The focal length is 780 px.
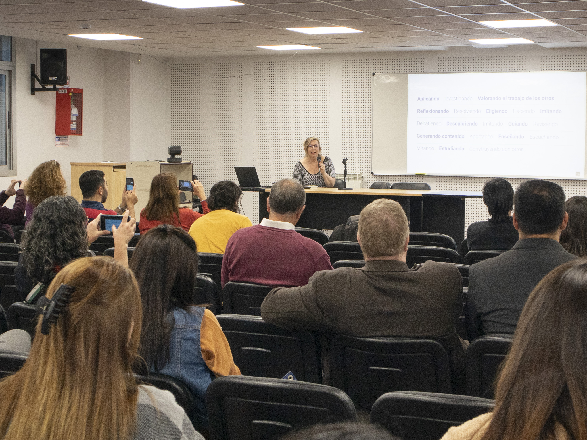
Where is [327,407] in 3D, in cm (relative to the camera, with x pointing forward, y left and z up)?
(202, -9, -49)

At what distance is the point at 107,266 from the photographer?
1.53m

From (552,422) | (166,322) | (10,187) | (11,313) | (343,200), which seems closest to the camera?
(552,422)

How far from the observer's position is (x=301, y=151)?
467 inches

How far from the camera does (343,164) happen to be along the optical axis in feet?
37.6

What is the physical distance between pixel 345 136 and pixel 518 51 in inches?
106

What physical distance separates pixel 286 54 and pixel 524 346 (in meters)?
10.6

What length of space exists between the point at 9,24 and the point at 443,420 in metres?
7.75

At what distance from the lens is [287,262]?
3.93 meters

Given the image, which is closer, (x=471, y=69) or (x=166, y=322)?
(x=166, y=322)

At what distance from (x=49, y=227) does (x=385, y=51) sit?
8.37 meters

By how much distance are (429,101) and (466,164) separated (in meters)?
1.03

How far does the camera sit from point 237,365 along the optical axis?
10.2 feet

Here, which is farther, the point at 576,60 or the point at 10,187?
the point at 576,60

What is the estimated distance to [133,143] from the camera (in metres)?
12.0

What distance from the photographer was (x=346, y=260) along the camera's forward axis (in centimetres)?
473

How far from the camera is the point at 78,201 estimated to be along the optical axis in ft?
37.1

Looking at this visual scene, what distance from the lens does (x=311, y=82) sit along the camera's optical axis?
11.7 metres

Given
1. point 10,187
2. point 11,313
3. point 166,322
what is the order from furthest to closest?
point 10,187 → point 11,313 → point 166,322

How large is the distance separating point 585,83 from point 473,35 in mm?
2043

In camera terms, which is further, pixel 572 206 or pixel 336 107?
pixel 336 107

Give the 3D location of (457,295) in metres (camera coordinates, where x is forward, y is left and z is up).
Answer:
(2.87, -0.61, -0.28)

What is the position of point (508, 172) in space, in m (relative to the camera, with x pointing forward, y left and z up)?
(10.68, -2.95, 0.66)
